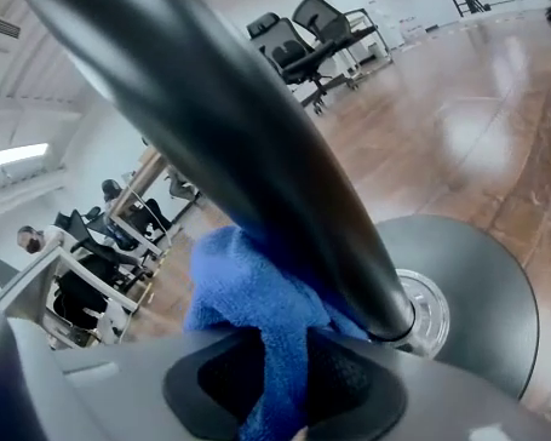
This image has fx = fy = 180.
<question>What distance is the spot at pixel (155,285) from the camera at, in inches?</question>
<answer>~45 in</answer>
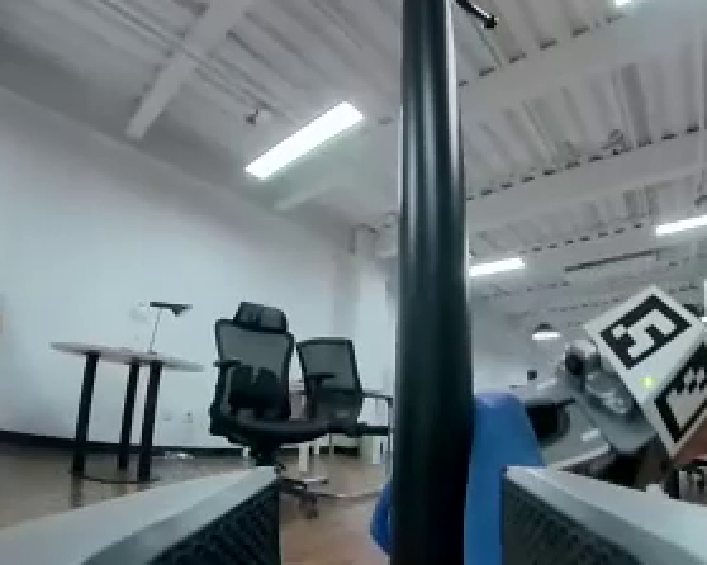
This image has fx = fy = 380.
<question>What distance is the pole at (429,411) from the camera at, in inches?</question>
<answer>~8 in</answer>
